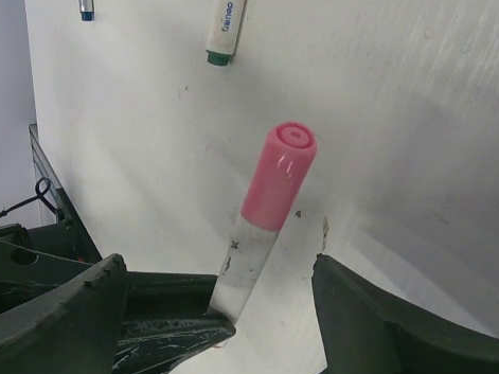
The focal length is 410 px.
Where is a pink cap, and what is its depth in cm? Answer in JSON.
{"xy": [277, 174], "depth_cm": 10.3}
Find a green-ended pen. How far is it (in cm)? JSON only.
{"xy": [232, 11], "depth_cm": 18.3}
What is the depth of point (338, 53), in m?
0.15
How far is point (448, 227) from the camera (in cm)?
12.5
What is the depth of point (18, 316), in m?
0.09
